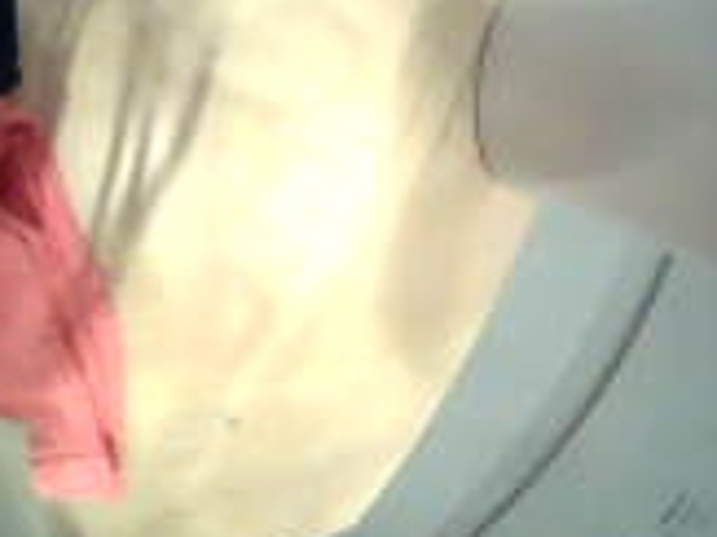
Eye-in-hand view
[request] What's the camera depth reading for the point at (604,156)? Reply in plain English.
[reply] Along the camera's viewing axis, the point at (604,156) is 0.126 metres out.
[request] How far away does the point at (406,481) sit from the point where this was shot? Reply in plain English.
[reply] The distance from the camera to the point at (406,481) is 0.992 metres.
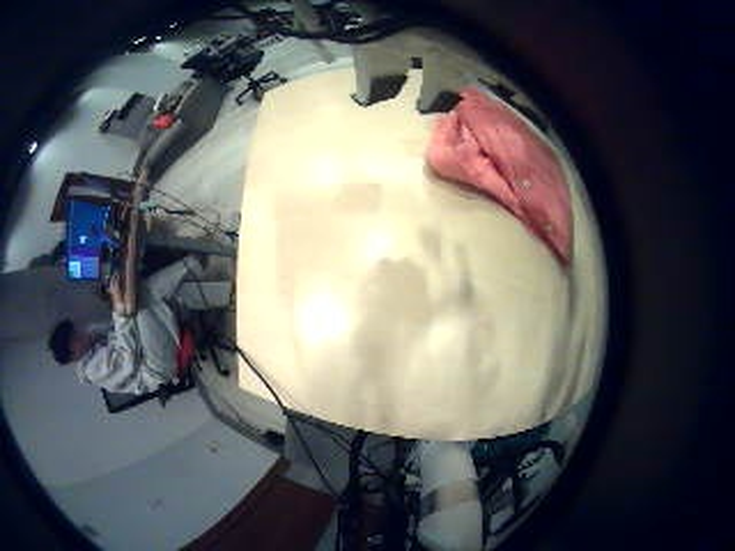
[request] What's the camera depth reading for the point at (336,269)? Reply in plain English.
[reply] Along the camera's viewing axis, the point at (336,269) is 0.231 metres out.
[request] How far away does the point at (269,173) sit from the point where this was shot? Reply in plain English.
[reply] The distance from the camera to the point at (269,173) is 0.265 metres.
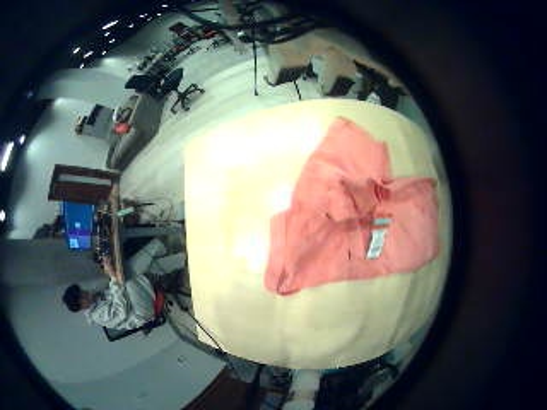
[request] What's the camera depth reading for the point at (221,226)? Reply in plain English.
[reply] Along the camera's viewing axis, the point at (221,226) is 0.342 metres out.
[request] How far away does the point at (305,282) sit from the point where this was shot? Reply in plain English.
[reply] The distance from the camera to the point at (305,282) is 0.208 metres.
